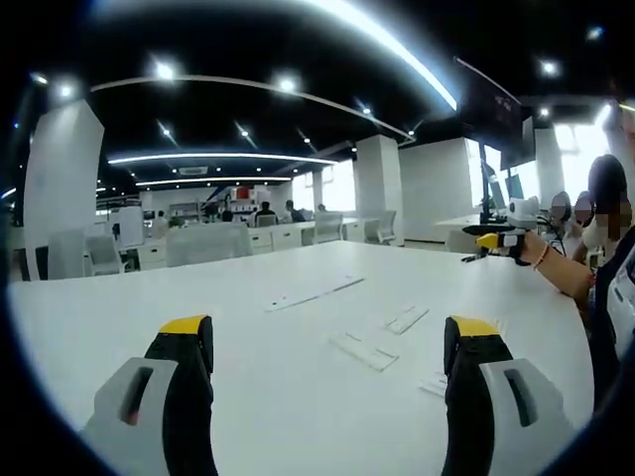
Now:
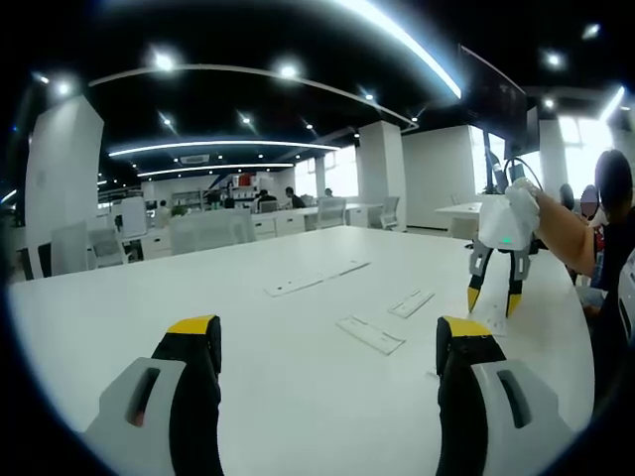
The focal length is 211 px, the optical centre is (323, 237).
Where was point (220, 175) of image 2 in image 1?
[218, 187]
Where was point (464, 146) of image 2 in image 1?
[461, 158]
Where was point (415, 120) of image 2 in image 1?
[411, 133]
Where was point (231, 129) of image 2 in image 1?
[230, 141]
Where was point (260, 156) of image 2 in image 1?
[258, 169]
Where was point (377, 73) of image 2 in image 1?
[374, 87]
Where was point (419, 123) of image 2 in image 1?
[415, 136]
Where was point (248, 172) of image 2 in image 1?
[246, 185]
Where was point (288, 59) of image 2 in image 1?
[286, 73]
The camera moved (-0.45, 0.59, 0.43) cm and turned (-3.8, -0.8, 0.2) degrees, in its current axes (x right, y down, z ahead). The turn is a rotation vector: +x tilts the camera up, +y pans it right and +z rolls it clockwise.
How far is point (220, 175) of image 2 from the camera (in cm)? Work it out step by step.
Match in image 1: (218, 187)
Lens distortion: too large to triangulate
Depth ≈ 516.7 cm
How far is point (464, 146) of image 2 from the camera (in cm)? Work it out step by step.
Match in image 1: (461, 158)
Lens distortion: too large to triangulate
Depth ≈ 329.5 cm
